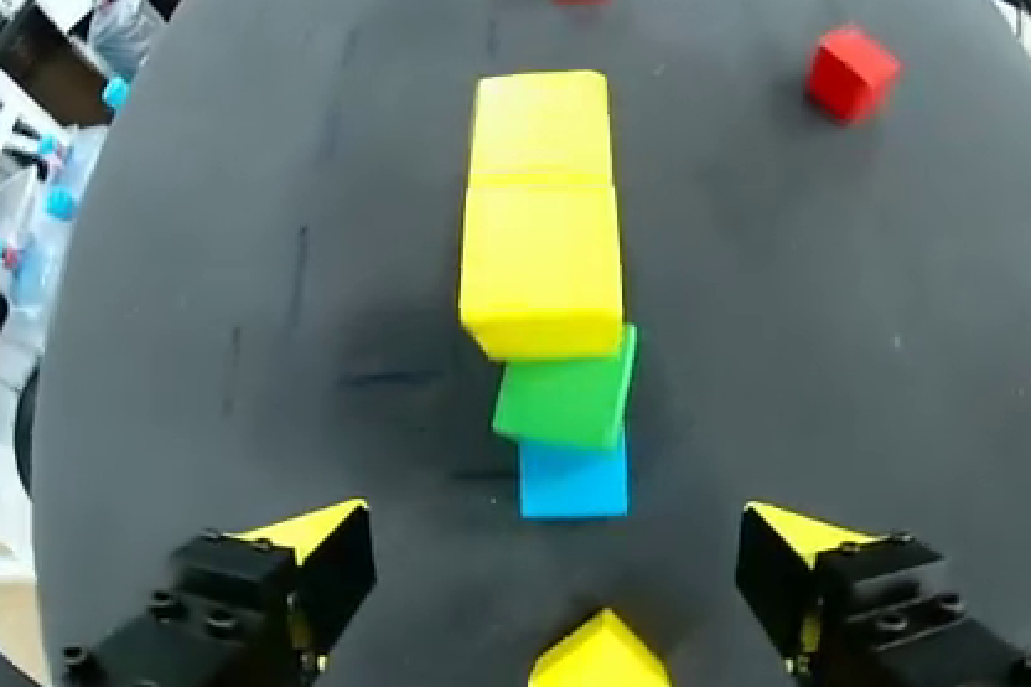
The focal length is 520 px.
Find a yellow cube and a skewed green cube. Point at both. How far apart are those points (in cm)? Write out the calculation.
Yellow cube: pixel (596, 680), depth ≈ 12.2 cm
Skewed green cube: pixel (568, 405), depth ≈ 11.9 cm
Offset in the image plane ≈ 8.3 cm
Depth offset = 12.2 - 11.9 = 0.3 cm
Distance = √(offset in the image plane² + depth offset²) = √(8.3² + 0.3²) = 8.3 cm
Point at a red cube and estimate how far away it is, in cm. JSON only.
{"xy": [856, 70], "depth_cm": 18.2}
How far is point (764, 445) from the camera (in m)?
0.17
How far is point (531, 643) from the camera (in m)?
0.15
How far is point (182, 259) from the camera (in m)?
0.22
